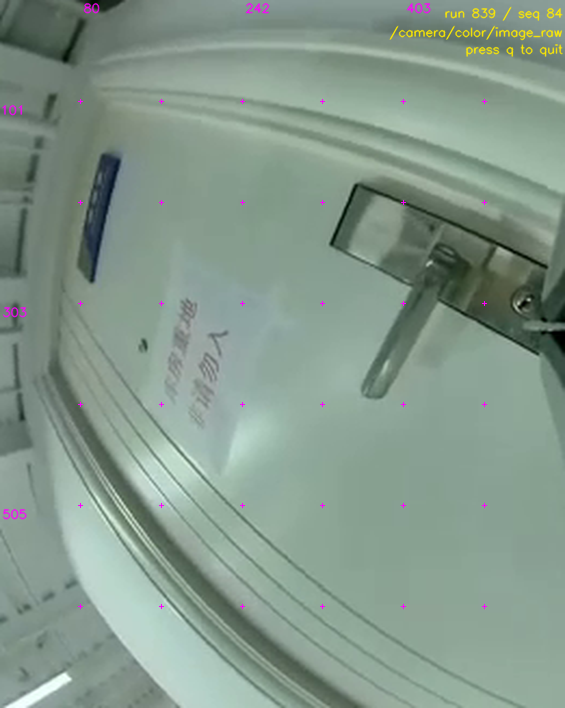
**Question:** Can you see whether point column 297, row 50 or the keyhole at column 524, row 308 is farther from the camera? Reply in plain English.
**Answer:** Of point column 297, row 50 and the keyhole at column 524, row 308, the more distant from the viewpoint is point column 297, row 50.

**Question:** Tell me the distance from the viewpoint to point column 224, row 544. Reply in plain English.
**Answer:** The distance between the lens and point column 224, row 544 is 54.9 cm.

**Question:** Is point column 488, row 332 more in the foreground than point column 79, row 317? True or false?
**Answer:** True

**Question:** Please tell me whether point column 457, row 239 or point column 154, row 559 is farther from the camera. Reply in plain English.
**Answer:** Comparing point column 154, row 559 and point column 457, row 239, the more distant object is point column 154, row 559.

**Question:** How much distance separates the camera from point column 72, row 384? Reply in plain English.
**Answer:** The distance between the camera and point column 72, row 384 comes out to 90.4 cm.

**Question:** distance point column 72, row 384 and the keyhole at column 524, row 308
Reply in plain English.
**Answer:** The estimated distance from the keyhole at column 524, row 308 to point column 72, row 384 is 105.9 cm.

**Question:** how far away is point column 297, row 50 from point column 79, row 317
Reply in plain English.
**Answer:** Going straight from point column 79, row 317 to point column 297, row 50 covers 77.4 cm.

